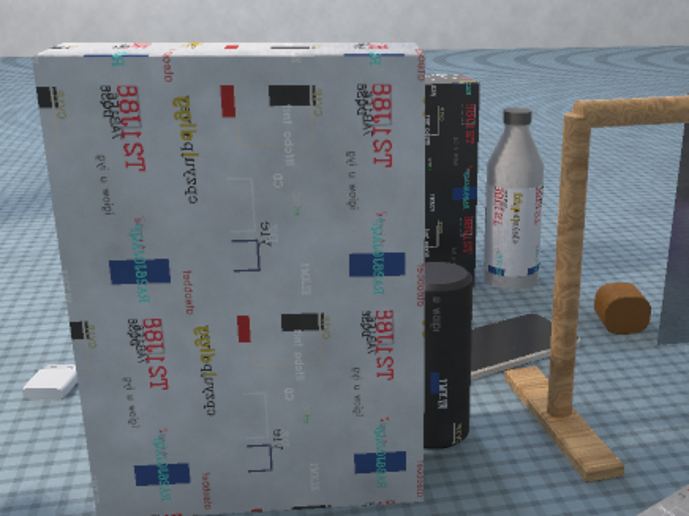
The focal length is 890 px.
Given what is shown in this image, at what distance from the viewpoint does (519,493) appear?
612mm

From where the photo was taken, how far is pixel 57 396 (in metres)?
0.767

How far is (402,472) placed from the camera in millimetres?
600

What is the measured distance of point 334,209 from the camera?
536 millimetres

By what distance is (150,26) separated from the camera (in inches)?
110.35

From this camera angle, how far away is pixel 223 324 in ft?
1.839

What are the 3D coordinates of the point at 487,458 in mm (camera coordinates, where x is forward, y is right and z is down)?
(655, 106, 149)

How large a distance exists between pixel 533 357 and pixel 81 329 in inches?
15.95

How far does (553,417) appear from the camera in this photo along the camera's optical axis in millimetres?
682

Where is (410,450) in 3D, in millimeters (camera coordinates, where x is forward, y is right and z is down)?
(594, 44, 128)

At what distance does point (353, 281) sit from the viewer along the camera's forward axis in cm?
55.2

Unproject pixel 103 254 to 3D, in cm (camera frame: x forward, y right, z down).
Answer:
(54.4, -14.0, -0.2)

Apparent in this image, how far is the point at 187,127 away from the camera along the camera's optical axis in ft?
1.701
